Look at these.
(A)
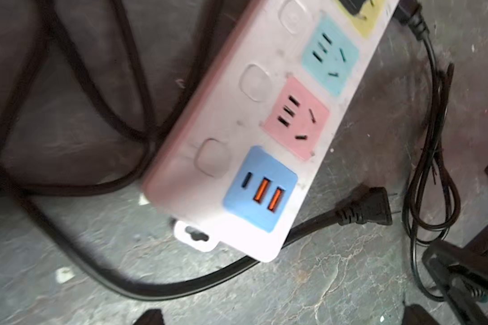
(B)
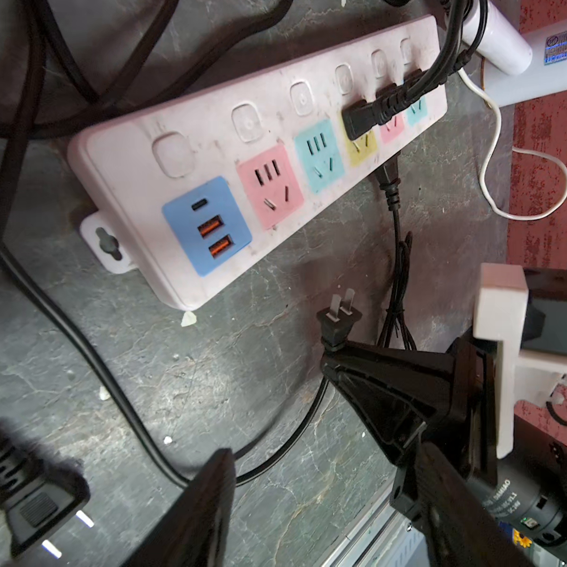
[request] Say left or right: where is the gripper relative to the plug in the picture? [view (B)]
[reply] right
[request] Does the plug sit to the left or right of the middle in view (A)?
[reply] right
